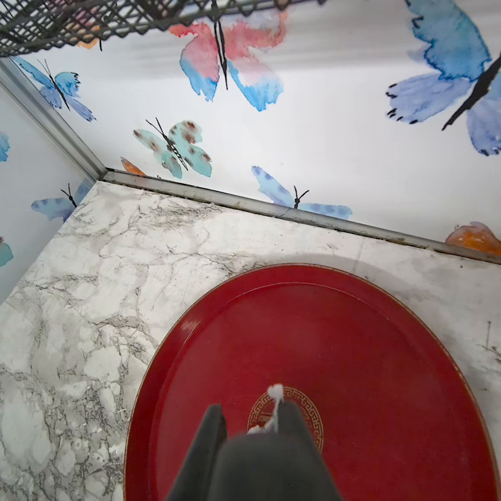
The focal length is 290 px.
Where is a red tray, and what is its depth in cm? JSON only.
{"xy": [304, 327], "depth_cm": 30.7}
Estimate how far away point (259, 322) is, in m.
0.326
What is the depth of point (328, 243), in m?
0.353
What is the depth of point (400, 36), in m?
0.208
